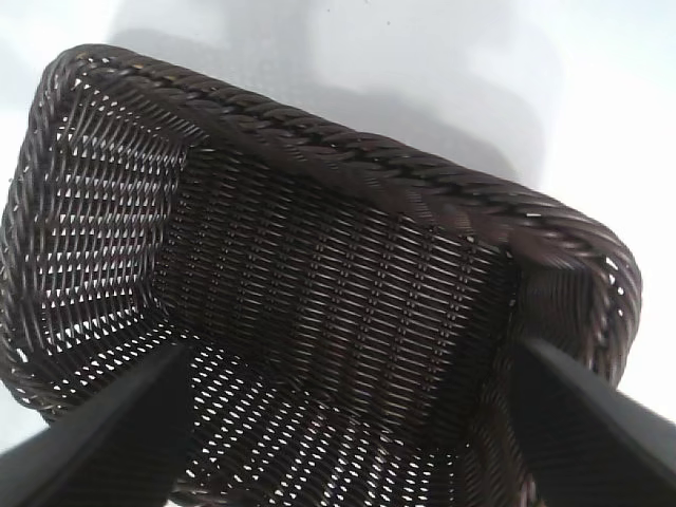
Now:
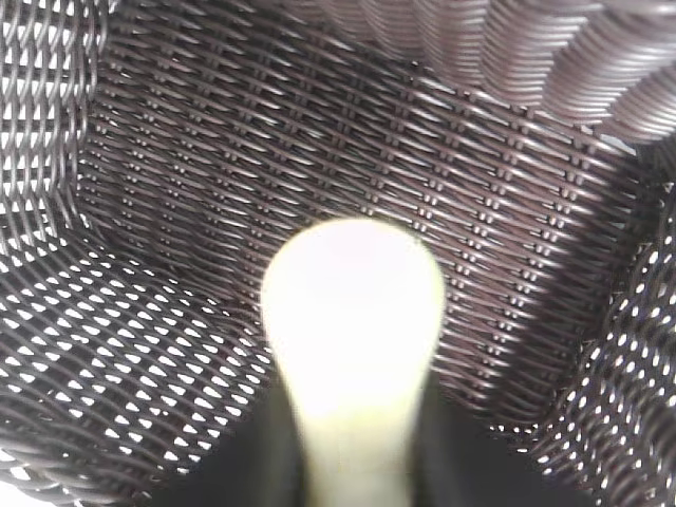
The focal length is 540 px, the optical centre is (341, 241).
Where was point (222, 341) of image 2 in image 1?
[242, 382]
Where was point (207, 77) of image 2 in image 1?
[239, 209]
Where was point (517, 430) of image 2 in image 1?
[446, 449]
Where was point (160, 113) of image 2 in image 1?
[208, 231]
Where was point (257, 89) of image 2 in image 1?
[269, 215]
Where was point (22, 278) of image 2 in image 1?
[117, 338]
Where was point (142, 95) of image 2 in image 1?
[198, 220]
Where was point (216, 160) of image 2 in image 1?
[242, 260]
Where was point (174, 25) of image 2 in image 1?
[220, 178]
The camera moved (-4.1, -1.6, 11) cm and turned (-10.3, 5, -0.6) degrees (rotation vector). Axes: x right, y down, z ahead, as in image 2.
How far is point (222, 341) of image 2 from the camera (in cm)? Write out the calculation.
In image 1: (242, 382)
Lens distortion: small
Corrected for the turn = (242, 382) rotated by (10.3, -5, 0.6) degrees = (195, 282)
Parallax in y = 282 − 341 = -59 px
Pixels from centre = 282 − 241 = 41 px
Depth = (focal length × move down − pixels from centre × move ahead) / parallax = (540 × (-1.6) − 41 × 11) / (-59) = (-864 − 451) / (-59) = -1315 / (-59) = 22.3 cm
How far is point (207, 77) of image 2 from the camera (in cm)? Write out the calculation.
In image 1: (239, 209)
Lens distortion: small
Corrected for the turn = (239, 209) rotated by (10.3, -5, 0.6) degrees = (186, 106)
Parallax in y = 106 − 77 = 29 px
Pixels from centre = 106 − 241 = -135 px
Depth = (focal length × move down − pixels from centre × move ahead) / parallax = (540 × (-1.6) − (-135) × 11) / 29 = (-864 − (-1485)) / 29 = 621 / 29 = 21.4 cm
